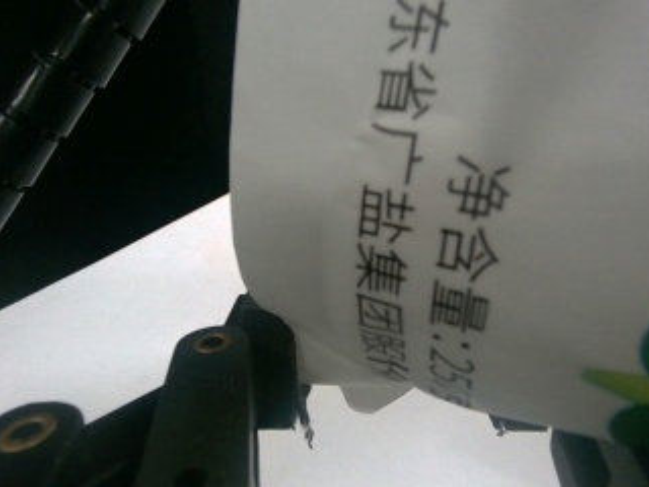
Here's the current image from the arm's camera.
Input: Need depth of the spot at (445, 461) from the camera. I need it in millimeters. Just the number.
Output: 202
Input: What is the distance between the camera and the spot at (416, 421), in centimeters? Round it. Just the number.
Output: 22
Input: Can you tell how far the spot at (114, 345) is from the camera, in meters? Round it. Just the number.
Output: 0.30
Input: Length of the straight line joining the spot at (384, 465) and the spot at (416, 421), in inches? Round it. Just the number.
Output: 1
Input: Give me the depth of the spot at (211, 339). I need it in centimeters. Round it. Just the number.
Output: 8
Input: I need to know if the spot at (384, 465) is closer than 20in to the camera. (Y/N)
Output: Y
